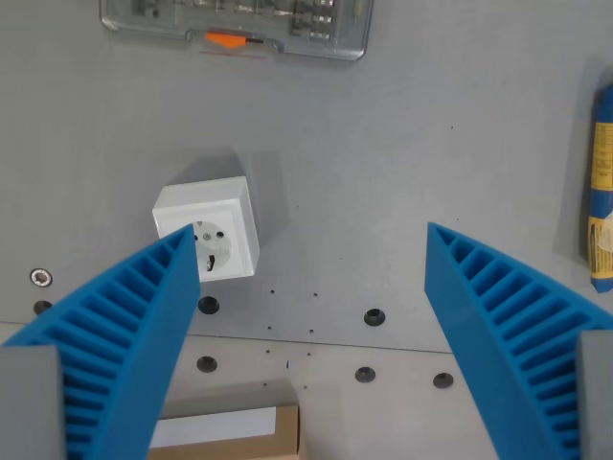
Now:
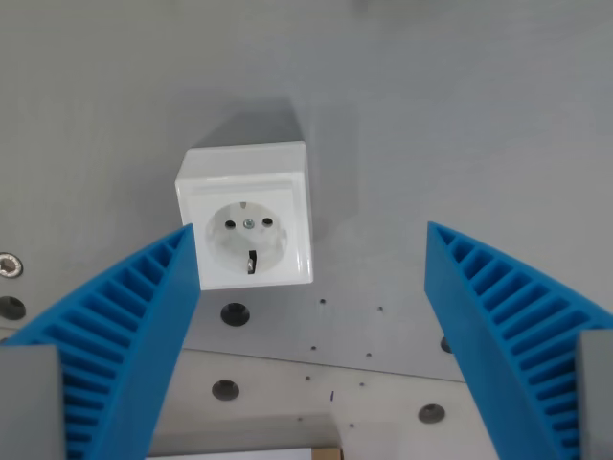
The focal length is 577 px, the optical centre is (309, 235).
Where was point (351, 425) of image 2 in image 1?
[305, 387]
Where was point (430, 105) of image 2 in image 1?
[330, 146]
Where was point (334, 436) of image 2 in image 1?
[293, 396]
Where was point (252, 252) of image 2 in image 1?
[211, 256]
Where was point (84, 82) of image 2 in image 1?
[89, 146]
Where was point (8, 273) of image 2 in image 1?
[41, 283]
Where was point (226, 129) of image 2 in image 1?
[189, 171]
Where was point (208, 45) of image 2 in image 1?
[171, 115]
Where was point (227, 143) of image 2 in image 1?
[191, 180]
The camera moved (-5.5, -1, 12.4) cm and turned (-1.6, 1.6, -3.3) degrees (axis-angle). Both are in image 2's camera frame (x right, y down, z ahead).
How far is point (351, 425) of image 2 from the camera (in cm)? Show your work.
Same point in image 1: (305, 387)
Lens distortion: small
Without the rotation = (305, 387) rotated by (1.6, -1.6, 3.3) degrees = (281, 369)
Disparity in x = 281 - 351 = -70 px
Pixels from centre = 281 - 309 = -28 px
Depth = (focal length * move right - pixels from centre * move ahead) / disparity = (577 * (-5.5) - (-28) * 12.4) / (-70) = (-3173.5 - (-347.2)) / (-70) = -2826.3 / (-70) = 40.4 cm
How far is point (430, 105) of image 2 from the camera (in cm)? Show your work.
Same point in image 1: (330, 146)
Lens distortion: small
Without the rotation = (330, 146) rotated by (1.6, -1.6, 3.3) degrees = (320, 130)
Disparity in x = 320 - 430 = -110 px
Pixels from centre = 320 - 309 = 11 px
Depth = (focal length * move right - pixels from centre * move ahead) / disparity = (577 * (-5.5) - 11 * 12.4) / (-110) = (-3173.5 - 136.4) / (-110) = -3309.9 / (-110) = 30.1 cm
